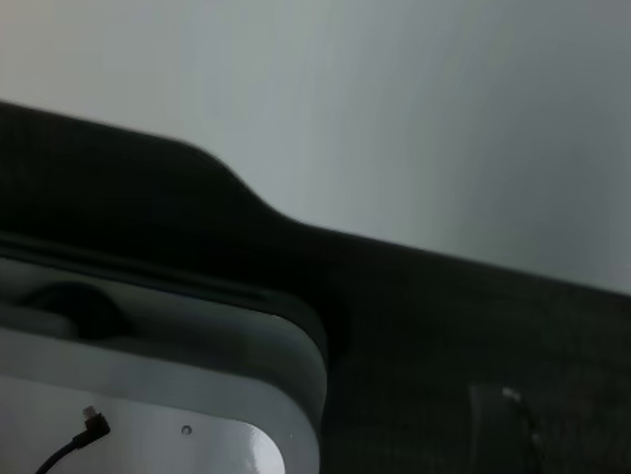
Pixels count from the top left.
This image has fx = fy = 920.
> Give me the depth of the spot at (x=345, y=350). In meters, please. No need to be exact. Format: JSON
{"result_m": 1.4}
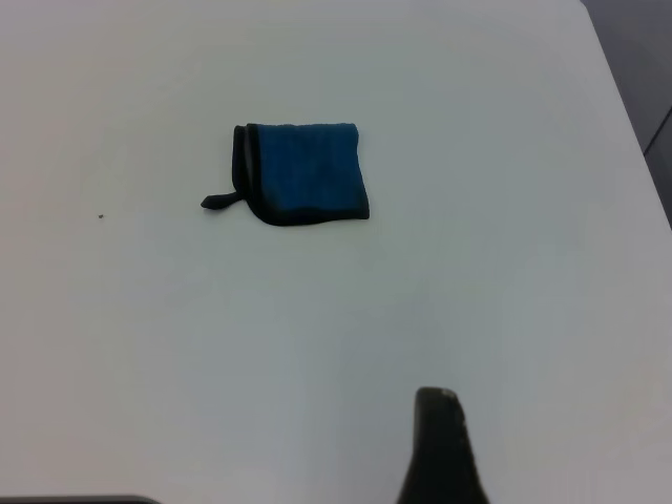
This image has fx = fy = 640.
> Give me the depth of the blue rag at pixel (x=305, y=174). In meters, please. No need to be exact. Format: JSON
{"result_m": 0.6}
